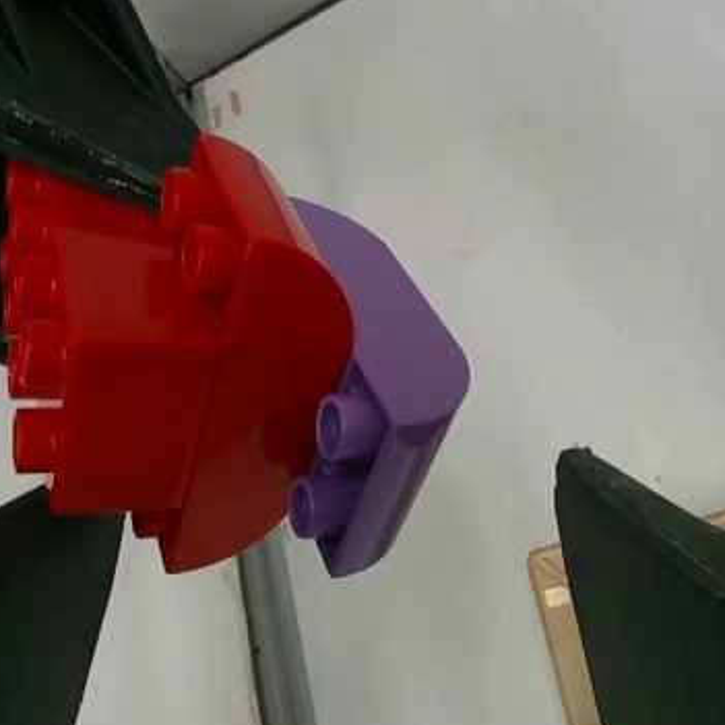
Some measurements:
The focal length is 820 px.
Depth to the purple lego located at 374,383, please.
[A] 11.1 cm
[B] 5.2 cm
Answer: A
what sideways move puts the gripper in line with the purple lego located at 374,383?
Answer: 0.6 cm right
